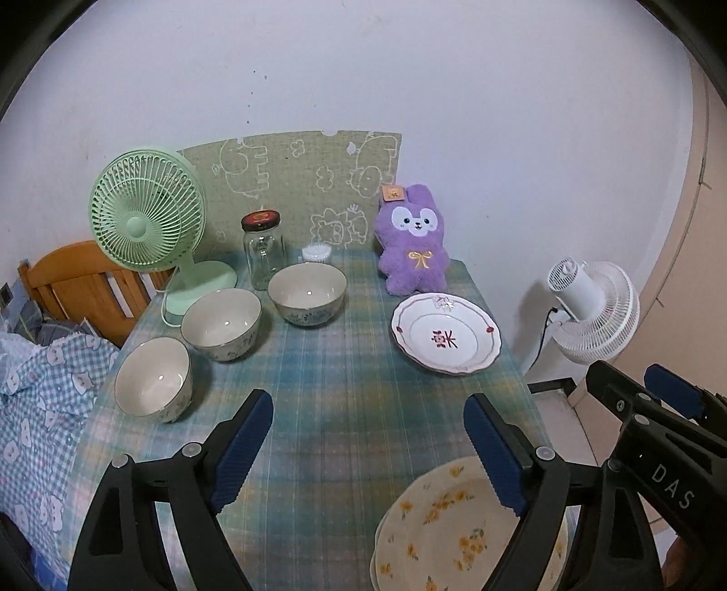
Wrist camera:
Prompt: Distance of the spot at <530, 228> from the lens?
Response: 0.596 meters.

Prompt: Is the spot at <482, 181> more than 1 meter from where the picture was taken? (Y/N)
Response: N.

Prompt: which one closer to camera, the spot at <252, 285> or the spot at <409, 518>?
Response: The spot at <409, 518>.

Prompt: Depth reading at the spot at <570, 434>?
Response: 0.982 meters.

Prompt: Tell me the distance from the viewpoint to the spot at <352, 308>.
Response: 0.485 meters.

